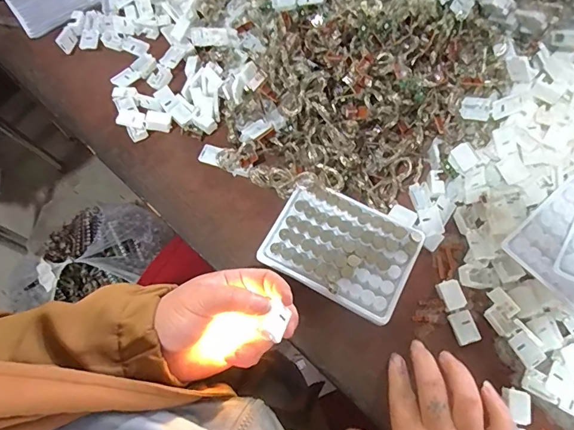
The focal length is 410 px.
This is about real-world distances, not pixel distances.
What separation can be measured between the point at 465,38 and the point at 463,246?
20.6cm

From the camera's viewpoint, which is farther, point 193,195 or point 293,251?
point 193,195

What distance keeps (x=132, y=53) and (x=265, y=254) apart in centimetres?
30.8

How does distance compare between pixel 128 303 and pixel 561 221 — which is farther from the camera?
pixel 561 221

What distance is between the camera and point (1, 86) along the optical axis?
50.93 inches

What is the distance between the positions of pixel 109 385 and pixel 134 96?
323 mm

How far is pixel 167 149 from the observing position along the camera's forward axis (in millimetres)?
441

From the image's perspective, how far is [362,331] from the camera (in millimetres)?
366

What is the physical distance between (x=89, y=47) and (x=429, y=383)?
0.515m

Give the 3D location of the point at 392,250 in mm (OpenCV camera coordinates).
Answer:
(97, 33, 375)

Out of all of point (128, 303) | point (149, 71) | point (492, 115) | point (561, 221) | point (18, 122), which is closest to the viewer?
point (128, 303)

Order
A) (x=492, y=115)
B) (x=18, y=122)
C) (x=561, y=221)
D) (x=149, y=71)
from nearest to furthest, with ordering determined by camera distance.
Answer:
(x=561, y=221), (x=492, y=115), (x=149, y=71), (x=18, y=122)

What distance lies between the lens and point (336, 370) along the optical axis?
13.95 inches

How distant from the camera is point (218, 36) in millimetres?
454

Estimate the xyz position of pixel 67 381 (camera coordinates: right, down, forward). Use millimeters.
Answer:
(-122, 92, 225)

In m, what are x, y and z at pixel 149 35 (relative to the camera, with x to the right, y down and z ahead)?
(-0.171, -0.222, 0.502)

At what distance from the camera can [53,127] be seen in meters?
1.325

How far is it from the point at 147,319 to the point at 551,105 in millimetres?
404

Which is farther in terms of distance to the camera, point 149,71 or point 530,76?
point 149,71

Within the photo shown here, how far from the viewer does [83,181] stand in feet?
4.209

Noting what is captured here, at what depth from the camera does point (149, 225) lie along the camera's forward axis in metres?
0.925

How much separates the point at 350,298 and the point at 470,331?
4.24 inches

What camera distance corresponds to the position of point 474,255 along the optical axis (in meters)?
0.372
